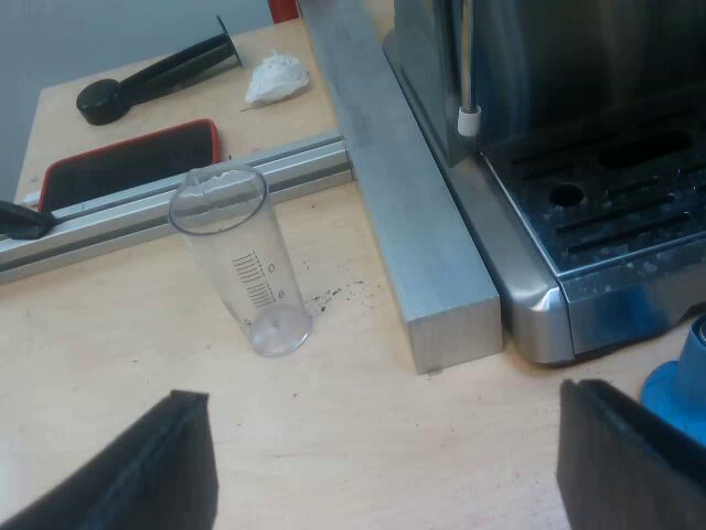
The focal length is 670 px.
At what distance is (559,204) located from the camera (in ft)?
1.256

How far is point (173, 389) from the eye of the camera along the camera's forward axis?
0.417 metres

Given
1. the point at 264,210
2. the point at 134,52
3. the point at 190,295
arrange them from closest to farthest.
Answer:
the point at 264,210 < the point at 190,295 < the point at 134,52

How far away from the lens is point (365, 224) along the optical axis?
483mm

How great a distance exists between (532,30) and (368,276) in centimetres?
17.9

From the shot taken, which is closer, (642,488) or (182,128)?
(642,488)

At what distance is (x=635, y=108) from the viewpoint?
0.420m

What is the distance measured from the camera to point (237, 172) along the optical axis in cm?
36.3

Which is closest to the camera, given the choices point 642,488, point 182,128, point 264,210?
point 642,488

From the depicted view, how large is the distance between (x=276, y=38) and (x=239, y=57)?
4.5 cm

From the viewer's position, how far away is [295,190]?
51.2 cm

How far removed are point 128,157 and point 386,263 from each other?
298 mm

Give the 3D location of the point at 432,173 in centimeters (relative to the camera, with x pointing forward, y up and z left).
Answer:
(42.6, 6.9, -4.5)

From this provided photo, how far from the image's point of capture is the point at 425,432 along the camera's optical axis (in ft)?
1.197

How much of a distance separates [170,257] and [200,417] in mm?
405

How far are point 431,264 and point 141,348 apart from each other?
204 mm

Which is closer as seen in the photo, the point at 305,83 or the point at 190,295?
the point at 190,295

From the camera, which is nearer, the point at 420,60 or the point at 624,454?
the point at 624,454

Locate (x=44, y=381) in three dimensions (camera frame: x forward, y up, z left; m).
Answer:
(0.441, -0.065, 0.207)

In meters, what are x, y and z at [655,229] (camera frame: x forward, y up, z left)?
(0.355, 0.028, -0.155)

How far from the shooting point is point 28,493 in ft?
1.271

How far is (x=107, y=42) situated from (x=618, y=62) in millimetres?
585

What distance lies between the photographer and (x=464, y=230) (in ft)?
1.275
